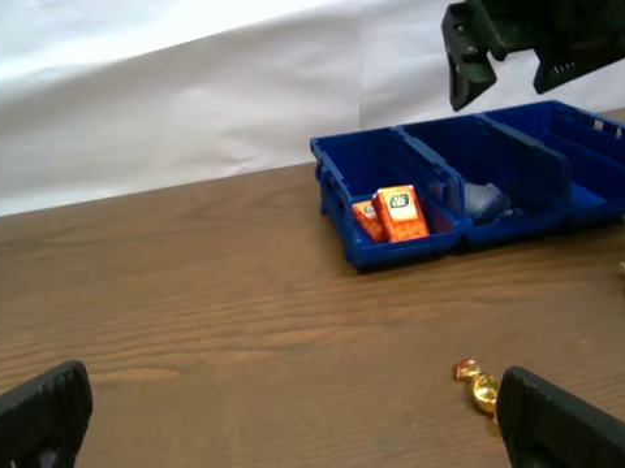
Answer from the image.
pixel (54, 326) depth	0.36 m
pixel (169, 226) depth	0.50 m
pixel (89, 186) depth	0.58 m
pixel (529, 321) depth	0.33 m
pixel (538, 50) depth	0.30 m
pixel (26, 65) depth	0.49 m
